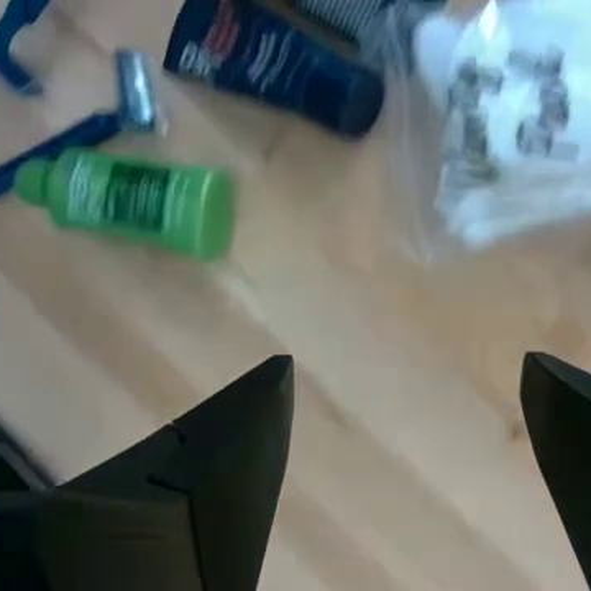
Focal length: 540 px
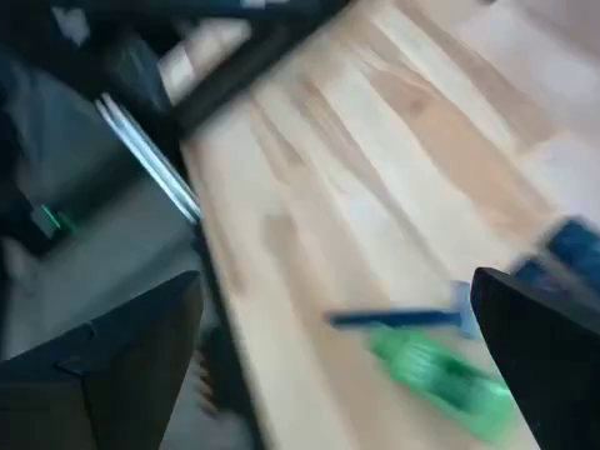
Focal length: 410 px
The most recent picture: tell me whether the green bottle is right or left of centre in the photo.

Right

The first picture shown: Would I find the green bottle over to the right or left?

Left

